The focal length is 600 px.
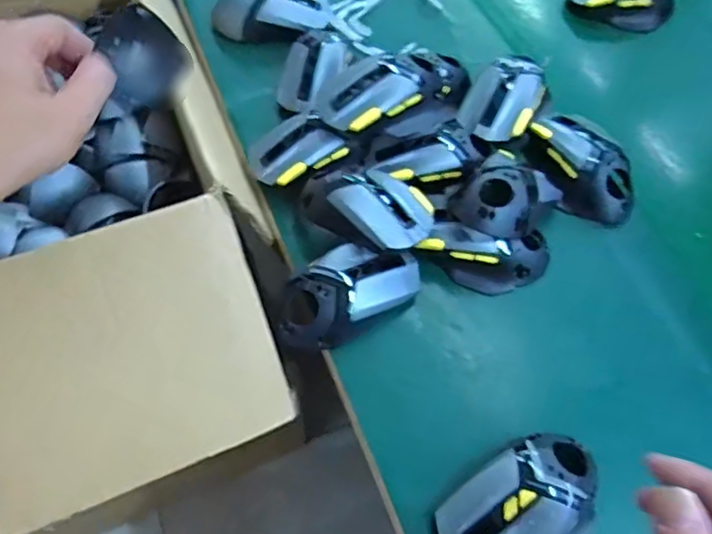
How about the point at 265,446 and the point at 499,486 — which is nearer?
the point at 499,486

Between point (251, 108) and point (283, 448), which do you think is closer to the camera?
point (251, 108)

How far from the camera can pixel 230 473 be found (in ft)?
3.448

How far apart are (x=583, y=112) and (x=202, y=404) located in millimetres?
861

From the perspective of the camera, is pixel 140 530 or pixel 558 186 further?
pixel 140 530

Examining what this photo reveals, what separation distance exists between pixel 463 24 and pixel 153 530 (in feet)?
3.012

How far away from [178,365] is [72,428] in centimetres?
8.1

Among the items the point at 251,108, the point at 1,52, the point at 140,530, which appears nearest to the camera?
the point at 1,52

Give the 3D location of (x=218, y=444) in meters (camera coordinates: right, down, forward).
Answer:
(-0.100, 0.130, 0.433)

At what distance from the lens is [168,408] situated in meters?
0.424

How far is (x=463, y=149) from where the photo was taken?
51.6 cm

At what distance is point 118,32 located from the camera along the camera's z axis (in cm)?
38.2

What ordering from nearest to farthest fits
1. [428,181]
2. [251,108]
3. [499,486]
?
[499,486], [428,181], [251,108]

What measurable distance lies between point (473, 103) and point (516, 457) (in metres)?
0.320

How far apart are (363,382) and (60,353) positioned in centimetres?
21.6

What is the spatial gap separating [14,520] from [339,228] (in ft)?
0.992

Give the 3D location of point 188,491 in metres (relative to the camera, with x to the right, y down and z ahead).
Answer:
(-0.293, 0.393, 1.035)

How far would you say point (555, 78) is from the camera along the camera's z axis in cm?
102.2

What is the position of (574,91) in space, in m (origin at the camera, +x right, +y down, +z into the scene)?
(0.369, -0.297, 1.025)

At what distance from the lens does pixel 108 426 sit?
0.413 meters

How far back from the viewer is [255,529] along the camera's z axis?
1023 millimetres

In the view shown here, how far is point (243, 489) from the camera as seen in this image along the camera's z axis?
3.426 ft

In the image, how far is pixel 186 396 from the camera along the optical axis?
0.427 metres
